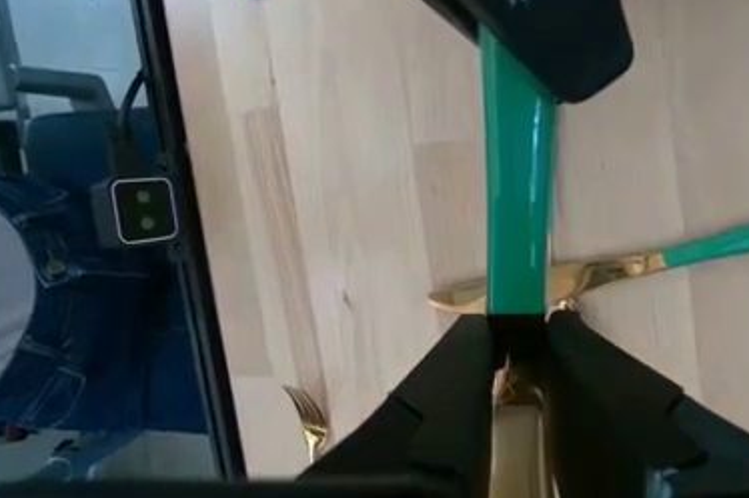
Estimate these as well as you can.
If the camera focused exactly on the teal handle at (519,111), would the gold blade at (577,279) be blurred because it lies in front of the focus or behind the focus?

Behind the focus

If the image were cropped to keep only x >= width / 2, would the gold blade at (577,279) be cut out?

No

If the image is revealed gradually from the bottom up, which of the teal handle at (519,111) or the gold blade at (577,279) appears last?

The teal handle

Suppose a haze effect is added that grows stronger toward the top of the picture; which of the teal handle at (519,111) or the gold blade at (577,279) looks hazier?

The teal handle

